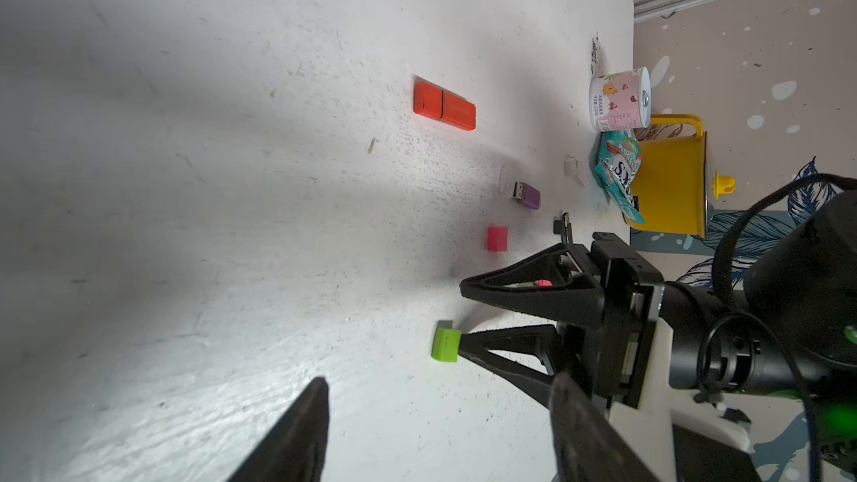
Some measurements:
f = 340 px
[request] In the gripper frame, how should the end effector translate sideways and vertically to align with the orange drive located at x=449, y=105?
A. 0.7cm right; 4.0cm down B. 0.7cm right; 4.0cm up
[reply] B.
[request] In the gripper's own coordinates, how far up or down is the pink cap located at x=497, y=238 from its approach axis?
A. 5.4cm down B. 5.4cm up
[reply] A.
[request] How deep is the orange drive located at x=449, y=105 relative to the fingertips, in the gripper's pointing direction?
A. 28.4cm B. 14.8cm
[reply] B.
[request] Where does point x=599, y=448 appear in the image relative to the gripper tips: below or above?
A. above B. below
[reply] B.
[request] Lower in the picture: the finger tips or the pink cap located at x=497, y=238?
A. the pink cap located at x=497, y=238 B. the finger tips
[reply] B.
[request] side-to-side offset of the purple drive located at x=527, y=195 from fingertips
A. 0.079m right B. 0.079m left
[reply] A.
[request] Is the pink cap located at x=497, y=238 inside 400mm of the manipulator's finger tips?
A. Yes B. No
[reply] A.
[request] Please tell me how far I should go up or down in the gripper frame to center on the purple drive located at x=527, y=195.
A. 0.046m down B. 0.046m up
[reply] A.
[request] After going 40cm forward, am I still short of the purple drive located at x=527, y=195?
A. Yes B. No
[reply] B.
